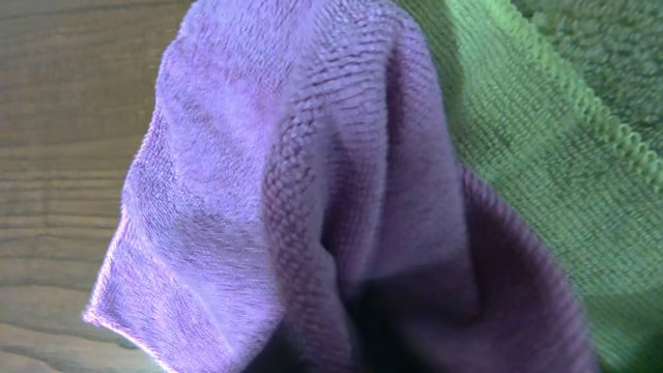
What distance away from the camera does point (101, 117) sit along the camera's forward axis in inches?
6.74

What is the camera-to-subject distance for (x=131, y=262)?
16.6 centimetres

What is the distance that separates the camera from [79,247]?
174 millimetres

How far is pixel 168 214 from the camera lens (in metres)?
0.152

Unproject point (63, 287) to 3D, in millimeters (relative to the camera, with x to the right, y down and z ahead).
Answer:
(-140, 54, 176)

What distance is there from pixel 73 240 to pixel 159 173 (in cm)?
6.9

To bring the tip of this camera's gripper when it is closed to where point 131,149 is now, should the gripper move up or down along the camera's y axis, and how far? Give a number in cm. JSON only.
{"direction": "up", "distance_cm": 5.3}

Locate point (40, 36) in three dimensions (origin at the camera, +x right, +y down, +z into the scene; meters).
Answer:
(-0.153, -0.079, 0.177)

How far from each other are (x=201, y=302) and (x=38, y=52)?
0.159 meters

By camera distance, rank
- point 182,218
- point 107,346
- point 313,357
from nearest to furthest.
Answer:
point 313,357, point 182,218, point 107,346

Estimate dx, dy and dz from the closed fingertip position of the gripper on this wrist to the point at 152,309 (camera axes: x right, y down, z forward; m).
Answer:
(-0.086, 0.026, 0.069)

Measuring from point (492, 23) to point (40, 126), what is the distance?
0.217 metres

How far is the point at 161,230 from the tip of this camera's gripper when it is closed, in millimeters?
98

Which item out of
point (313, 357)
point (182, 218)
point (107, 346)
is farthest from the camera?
point (107, 346)

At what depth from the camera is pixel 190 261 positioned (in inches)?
5.89

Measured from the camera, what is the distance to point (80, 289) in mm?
174

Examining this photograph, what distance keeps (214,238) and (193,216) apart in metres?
0.015

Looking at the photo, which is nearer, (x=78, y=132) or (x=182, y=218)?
(x=182, y=218)

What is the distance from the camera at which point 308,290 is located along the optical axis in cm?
7.7

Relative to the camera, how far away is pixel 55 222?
0.176m

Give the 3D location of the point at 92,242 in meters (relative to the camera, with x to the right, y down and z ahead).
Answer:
(-0.122, 0.030, 0.172)

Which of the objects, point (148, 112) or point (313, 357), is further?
point (148, 112)

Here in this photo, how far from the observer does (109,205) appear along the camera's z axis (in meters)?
0.170

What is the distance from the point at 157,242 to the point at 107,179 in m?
0.048

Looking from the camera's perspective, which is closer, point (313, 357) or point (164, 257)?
point (313, 357)

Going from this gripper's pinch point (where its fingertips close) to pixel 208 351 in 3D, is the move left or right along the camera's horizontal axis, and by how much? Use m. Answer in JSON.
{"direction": "left", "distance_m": 0.056}

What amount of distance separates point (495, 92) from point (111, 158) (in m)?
0.176
